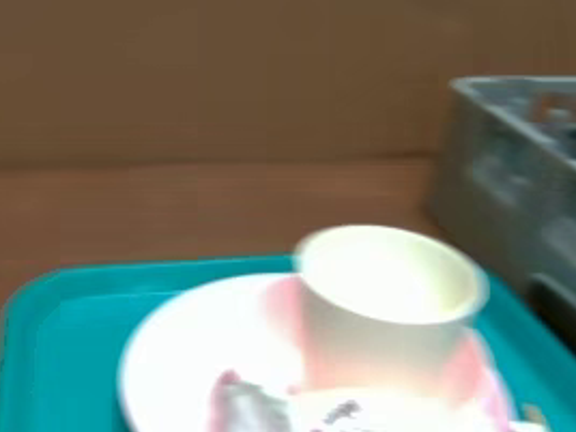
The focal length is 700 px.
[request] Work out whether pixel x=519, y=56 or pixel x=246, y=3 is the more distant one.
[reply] Pixel x=519, y=56
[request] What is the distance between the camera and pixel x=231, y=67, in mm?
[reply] 590 millimetres
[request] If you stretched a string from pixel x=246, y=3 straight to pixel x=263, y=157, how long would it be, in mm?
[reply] 137 millimetres
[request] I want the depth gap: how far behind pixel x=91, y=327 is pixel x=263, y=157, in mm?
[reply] 243 millimetres
